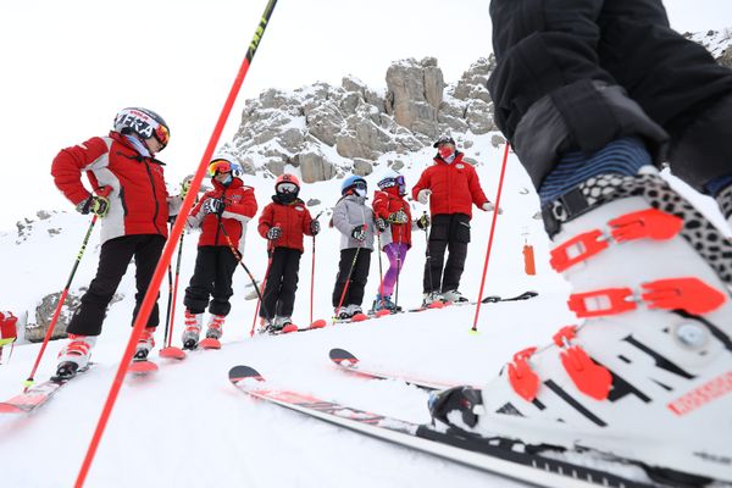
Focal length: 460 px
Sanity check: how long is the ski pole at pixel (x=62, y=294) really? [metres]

1.02 m.

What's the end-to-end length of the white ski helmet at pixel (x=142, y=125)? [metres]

0.29 m.

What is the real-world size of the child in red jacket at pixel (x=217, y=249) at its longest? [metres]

1.23 m.

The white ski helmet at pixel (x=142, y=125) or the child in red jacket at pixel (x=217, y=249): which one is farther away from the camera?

The child in red jacket.

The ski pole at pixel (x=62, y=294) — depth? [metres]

2.29 m.

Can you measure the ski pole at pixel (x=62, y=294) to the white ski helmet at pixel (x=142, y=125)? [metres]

0.93 m.

